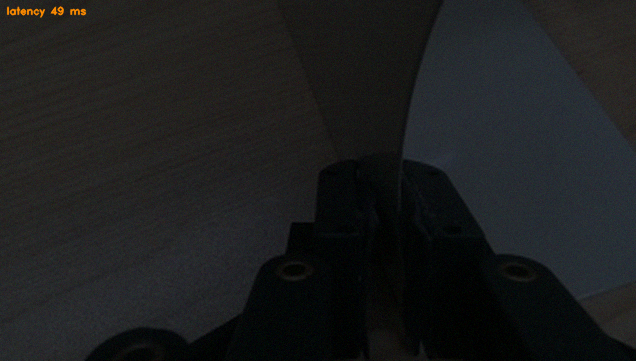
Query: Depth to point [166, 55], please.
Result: I'd say 0.140 m.
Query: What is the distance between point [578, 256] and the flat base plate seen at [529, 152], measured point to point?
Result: Straight line: 0.030 m.
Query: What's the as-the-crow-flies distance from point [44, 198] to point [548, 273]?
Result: Best guess: 0.112 m.
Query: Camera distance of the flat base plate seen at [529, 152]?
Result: Close to 0.115 m.
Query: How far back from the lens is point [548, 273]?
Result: The camera is 0.067 m from point [548, 273].
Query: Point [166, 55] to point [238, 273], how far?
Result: About 0.074 m.
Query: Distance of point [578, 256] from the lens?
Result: Close to 0.096 m.
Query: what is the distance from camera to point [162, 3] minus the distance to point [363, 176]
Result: I'd say 0.057 m.
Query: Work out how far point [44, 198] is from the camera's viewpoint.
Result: About 0.114 m.
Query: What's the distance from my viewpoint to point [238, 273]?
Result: That's 0.107 m.
